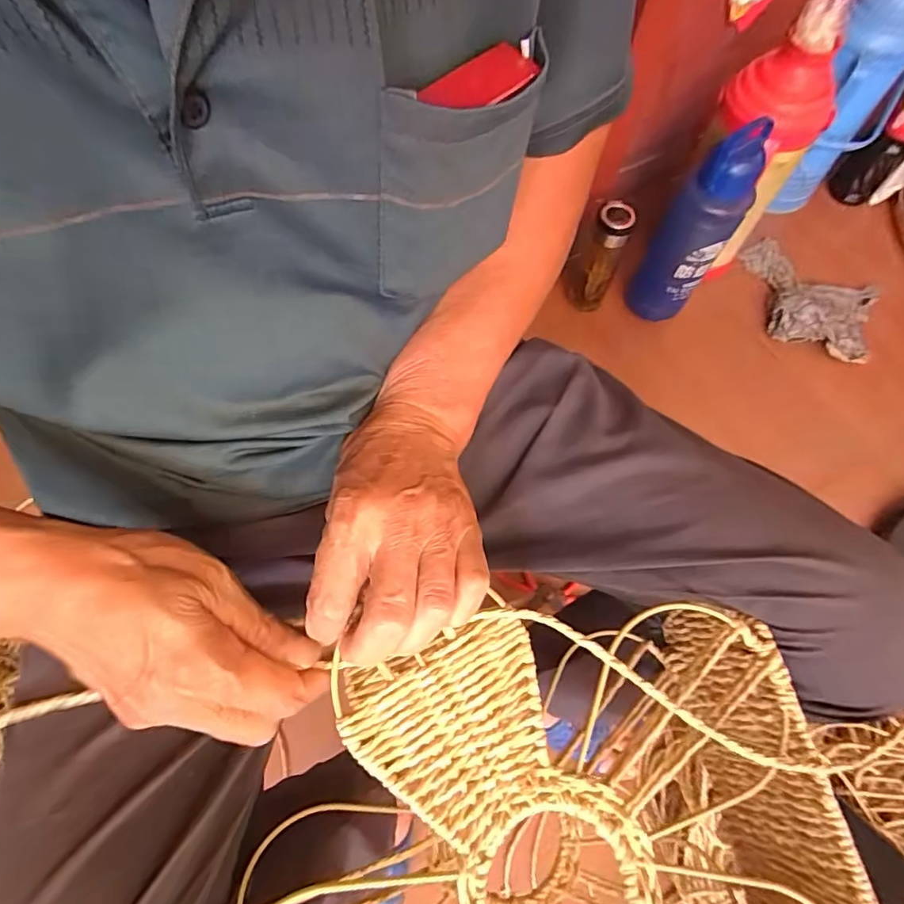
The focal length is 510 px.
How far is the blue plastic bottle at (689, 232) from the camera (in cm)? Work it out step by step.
Endpoints: (770, 118), (635, 315)
Actual span ≈ 37.1 cm
Apparent span = √((770 − 635)² + (315 − 118)²) = 239 px
Depth = focal length × actual span ÷ apparent span = 510 × 37.1 ÷ 239 = 79.2 cm
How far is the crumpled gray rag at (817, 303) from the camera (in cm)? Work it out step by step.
Endpoints: (740, 258), (867, 321)
Actual span ≈ 25.7 cm
Apparent span = √((867 − 740)² + (321 − 258)²) = 142 px
Depth = focal length × actual span ÷ apparent span = 510 × 25.7 ÷ 142 = 92.3 cm
